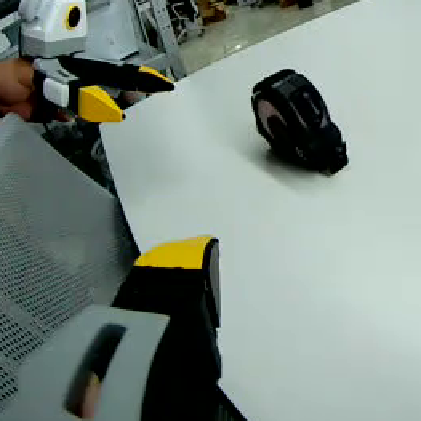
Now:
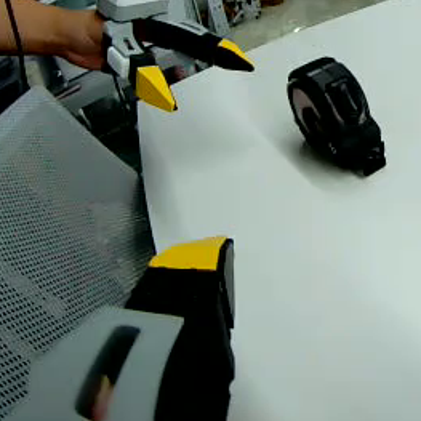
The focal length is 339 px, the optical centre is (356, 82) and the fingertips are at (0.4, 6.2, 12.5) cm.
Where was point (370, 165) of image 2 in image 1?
[334, 164]
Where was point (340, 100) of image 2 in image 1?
[303, 107]
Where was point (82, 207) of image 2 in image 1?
[69, 228]
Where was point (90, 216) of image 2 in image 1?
[77, 237]
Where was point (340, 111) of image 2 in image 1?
[304, 117]
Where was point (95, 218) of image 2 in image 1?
[81, 239]
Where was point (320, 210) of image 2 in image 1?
[294, 209]
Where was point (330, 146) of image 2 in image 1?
[297, 150]
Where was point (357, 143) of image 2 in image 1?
[321, 145]
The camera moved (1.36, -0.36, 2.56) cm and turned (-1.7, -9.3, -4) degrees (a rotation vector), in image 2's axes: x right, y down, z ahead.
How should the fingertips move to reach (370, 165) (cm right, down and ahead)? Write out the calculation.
In image 1: (334, 164)
Lens distortion: small
Corrected for the turn = (334, 164) rotated by (1.7, 9.3, 4) degrees = (384, 154)
Shift in x = 384 − 370 = 14 px
Pixels from centre = 384 − 356 = 28 px
Depth = (focal length × move right − pixels from centre × move ahead) / shift = (339 × 1.36 − 28 × 2.56) / 14 = (461.04 − 71.68) / 14 = 389.36 / 14 = 27.8 cm
Right of the camera ≈ 1.2 cm
Down from the camera ≈ 7.0 cm
From the fingertips = (right, down, depth) − fingertips = (1.2, 7.0, 27.8) − (0.4, 6.2, 12.5) = (0.8, 0.8, 15.3) cm
Would closing now pinch that exact spot? no
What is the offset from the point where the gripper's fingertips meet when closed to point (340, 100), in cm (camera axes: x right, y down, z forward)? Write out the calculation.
In image 1: (303, 107)
Lens distortion: small
Corrected for the turn = (303, 107) rotated by (1.7, 9.3, 4) degrees = (357, 95)
Shift in x = 357 − 340 = 17 px
Pixels from centre = 357 − 356 = 1 px
Depth = (focal length × move right − pixels from centre × move ahead) / shift = (339 × 1.36 − 1 × 2.56) / 17 = (461.04 − 2.56) / 17 = 458.48 / 17 = 27.0 cm
Right of the camera = (x − centre x) × depth / focal length = (340 − 356) × 27.0 / 339 = -1.3 cm
Down from the camera = (y − centre y) × depth / focal length = (100 − 82) × 27.0 / 339 = 1.4 cm
From the fingertips = (right, down, depth) − fingertips = (-1.3, 1.4, 27.0) − (0.4, 6.2, 12.5) = (-1.7, -4.8, 14.5) cm
Would closing now pinch that exact spot? no
